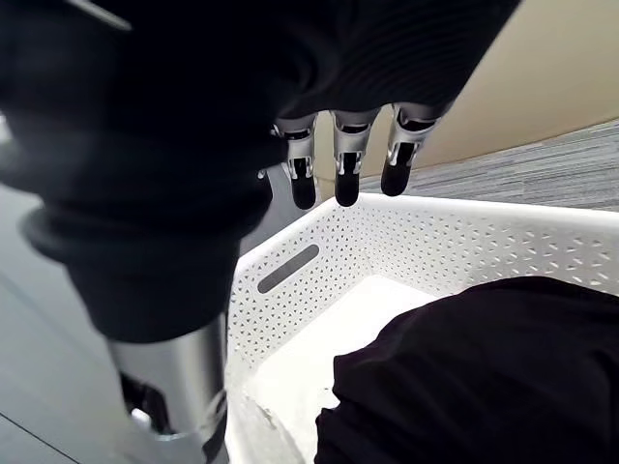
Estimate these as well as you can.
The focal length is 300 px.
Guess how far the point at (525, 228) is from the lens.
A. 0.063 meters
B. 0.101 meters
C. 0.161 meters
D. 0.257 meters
D
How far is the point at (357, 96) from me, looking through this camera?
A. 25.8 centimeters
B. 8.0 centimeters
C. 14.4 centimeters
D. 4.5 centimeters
B
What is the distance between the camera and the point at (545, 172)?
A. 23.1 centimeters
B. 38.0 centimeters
B
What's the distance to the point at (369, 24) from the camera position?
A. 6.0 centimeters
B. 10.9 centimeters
A
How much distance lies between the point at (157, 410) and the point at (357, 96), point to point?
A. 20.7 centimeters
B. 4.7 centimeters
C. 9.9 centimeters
C
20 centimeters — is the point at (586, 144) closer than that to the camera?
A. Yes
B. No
B
